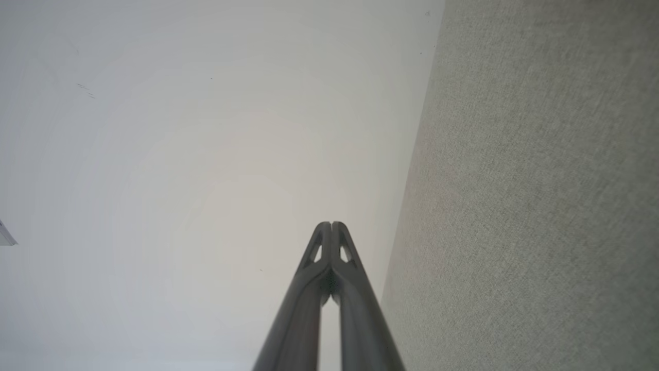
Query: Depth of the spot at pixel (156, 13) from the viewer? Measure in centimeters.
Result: 40.0
